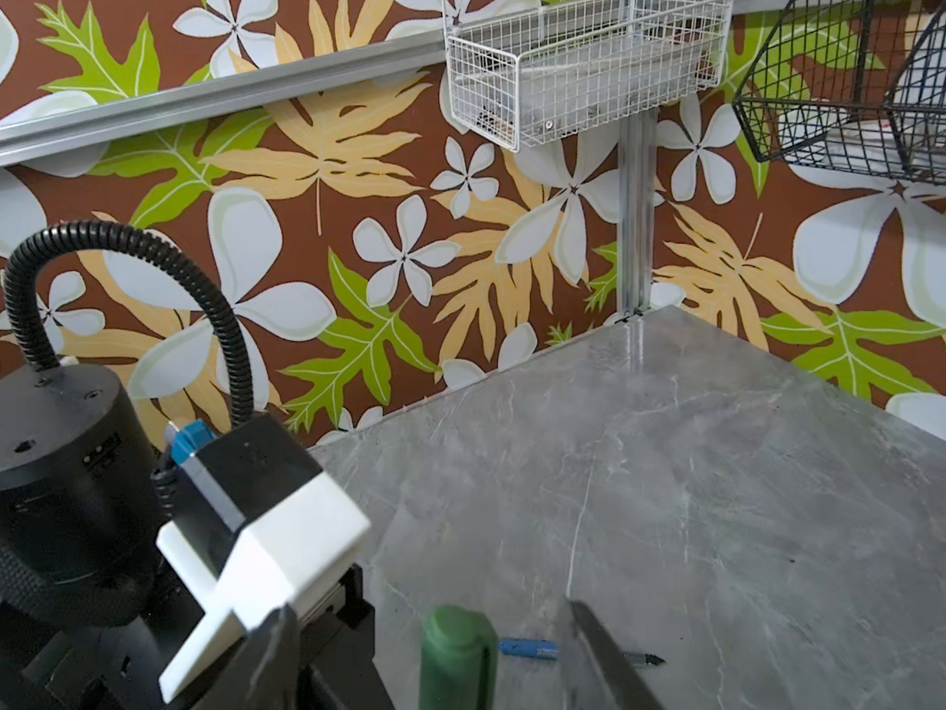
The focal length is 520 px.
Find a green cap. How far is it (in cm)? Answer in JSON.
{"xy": [460, 642], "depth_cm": 10.4}
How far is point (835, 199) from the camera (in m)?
0.537
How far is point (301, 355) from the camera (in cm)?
68.7
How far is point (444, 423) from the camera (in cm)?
67.1
